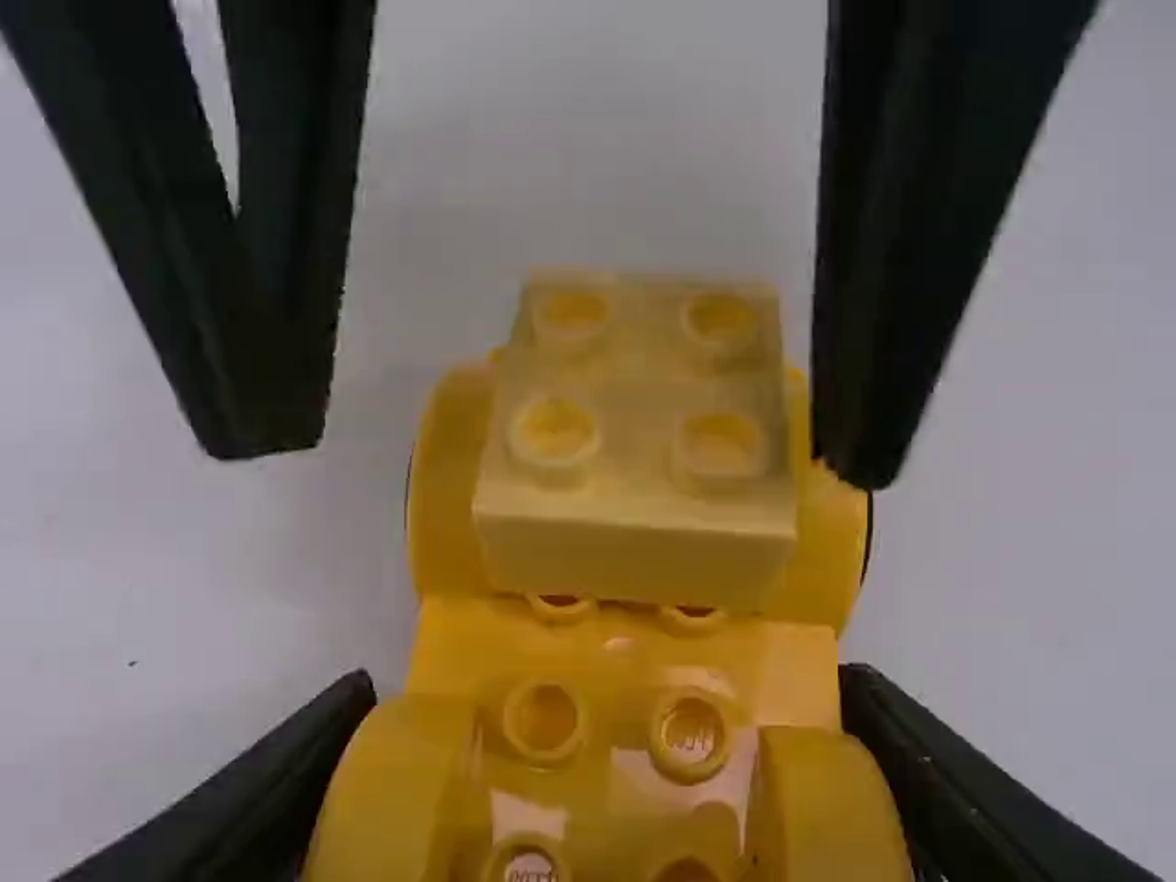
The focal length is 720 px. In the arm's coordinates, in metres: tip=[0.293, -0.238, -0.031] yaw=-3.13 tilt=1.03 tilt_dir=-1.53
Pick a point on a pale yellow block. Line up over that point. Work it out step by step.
Pale yellow block: at (638, 542)
Going straight down, the gripper lands at: (607, 708)
Gap right in the picture: about 0.004 m
Gap up in the picture: about 0.006 m
Picture right, in the arm's axes = (cos(yaw), sin(yaw)) = (cos(-3.13), sin(-3.13)) = (-1.000, -0.012)
Picture up, in the arm's axes = (-sin(yaw), cos(yaw)) = (0.012, -1.000)
Move = gap right * picture right + gap up * picture up = 0.004 * (-1.000, -0.012) + 0.006 * (0.012, -1.000) = (-0.004, -0.006) m
Goal = tip + move = (0.293, -0.238) + (-0.004, -0.006) = (0.289, -0.244) m
Distance to move = sqrt((-0.004)^2 + (-0.006)^2) = 0.007 m
Already lined up (within 0.02 m)? 0.007 < 0.02, so yes
